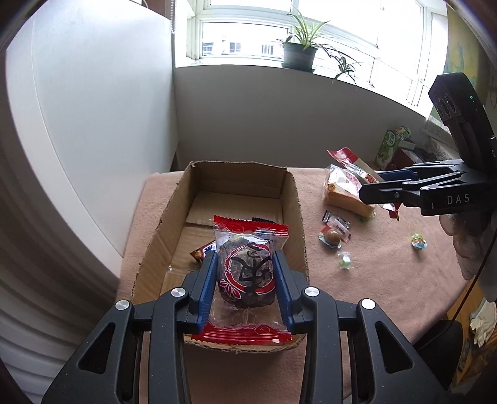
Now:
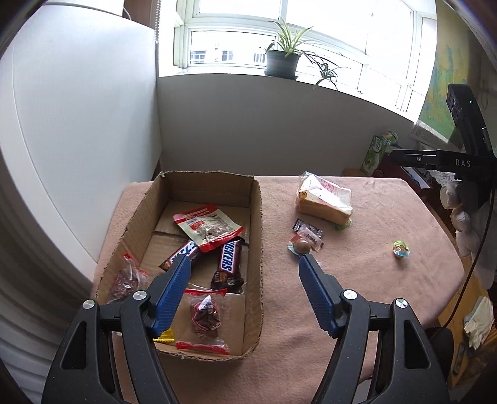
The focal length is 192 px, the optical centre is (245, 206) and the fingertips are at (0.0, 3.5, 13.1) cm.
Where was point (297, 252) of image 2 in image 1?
[329, 243]
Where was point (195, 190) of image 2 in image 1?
[226, 181]
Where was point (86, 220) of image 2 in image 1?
[111, 212]
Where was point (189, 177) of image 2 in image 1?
[220, 167]
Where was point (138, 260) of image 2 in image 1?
[170, 253]
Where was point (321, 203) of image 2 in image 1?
[348, 195]
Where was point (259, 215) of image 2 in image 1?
[297, 206]
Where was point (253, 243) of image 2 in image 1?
[292, 233]
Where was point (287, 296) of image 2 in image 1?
[321, 285]
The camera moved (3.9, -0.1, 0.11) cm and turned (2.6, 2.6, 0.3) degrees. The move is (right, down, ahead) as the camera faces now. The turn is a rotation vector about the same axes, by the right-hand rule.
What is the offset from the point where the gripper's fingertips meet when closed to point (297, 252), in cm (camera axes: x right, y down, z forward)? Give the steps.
Same point in image 1: (329, 243)
Lens distortion: too large to triangulate
Depth ≈ 27.5 cm
Right of the camera ≈ 7.9 cm
Down from the camera ≈ 6.9 cm
Offset = (right, down, depth) − fingertips = (7.9, 6.9, 27.5) − (0.0, 3.5, 13.1) = (7.9, 3.4, 14.4) cm
Between the fingers? no
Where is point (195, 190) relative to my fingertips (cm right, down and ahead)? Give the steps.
Same point in image 1: (226, 181)
Lens distortion: too large to triangulate
Depth ≈ 32.4 cm
Right of the camera ≈ -8.7 cm
Down from the camera ≈ -2.8 cm
Offset = (right, down, depth) − fingertips = (-8.7, -2.8, 32.4) − (0.0, 3.5, 13.1) = (-8.7, -6.3, 19.3) cm
Between the fingers? no
